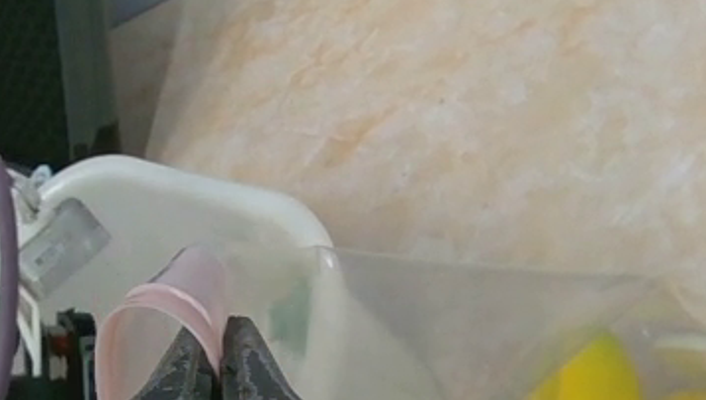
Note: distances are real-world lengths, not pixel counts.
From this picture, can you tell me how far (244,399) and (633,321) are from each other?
329 mm

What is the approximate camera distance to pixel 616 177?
1.514ft

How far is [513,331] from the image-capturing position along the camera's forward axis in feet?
1.41

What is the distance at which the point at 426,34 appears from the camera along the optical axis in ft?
1.96

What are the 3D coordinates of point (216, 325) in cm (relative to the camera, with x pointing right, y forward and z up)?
(-2.2, 13.3, -2.0)

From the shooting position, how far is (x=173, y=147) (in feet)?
2.31

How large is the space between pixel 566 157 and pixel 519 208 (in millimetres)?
38

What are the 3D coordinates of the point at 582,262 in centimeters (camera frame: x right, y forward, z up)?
(11.3, 44.7, -3.2)

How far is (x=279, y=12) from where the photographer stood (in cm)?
71.3

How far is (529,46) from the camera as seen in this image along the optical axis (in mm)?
540

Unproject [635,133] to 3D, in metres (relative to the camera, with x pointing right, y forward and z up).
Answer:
(0.146, 0.469, 0.034)

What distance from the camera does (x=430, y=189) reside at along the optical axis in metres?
0.53

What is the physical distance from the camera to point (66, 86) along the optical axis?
623 millimetres

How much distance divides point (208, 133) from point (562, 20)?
0.29 metres

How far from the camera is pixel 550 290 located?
17.38 inches

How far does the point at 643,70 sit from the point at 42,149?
17.96 inches
